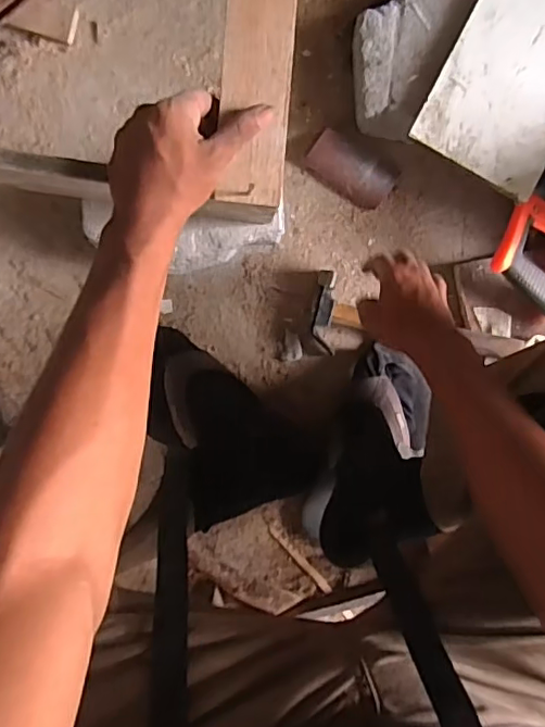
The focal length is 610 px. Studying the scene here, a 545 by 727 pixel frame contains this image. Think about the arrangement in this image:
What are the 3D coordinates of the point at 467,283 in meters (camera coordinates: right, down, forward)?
(0.234, -0.097, 0.693)

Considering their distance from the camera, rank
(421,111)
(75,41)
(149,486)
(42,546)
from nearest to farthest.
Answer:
(42,546), (149,486), (421,111), (75,41)

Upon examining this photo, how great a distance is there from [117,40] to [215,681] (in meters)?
0.635

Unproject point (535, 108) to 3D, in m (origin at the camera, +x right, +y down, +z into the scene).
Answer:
(0.283, -0.274, 0.602)

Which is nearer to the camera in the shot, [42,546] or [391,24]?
[42,546]

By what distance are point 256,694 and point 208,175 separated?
35.9 cm

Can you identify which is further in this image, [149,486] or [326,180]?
[326,180]

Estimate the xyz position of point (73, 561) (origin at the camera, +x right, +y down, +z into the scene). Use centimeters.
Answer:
(-9.4, 9.4, 31.7)

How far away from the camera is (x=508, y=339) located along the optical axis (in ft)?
2.227

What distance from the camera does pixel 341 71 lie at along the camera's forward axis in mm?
686

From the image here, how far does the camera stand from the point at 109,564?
34.2cm

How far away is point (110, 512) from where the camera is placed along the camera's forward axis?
13.76 inches

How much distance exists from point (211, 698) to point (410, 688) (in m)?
0.130

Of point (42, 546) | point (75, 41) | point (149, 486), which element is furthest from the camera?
point (75, 41)

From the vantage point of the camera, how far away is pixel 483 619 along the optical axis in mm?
423

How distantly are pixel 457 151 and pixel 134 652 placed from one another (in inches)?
21.02

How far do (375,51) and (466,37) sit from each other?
97 mm

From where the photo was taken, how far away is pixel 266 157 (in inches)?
18.33

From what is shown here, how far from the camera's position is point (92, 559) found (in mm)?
330

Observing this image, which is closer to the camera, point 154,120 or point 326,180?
point 154,120

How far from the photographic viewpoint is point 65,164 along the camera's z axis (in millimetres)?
483

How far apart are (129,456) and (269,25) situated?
1.092ft

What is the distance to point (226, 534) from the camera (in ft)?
2.449
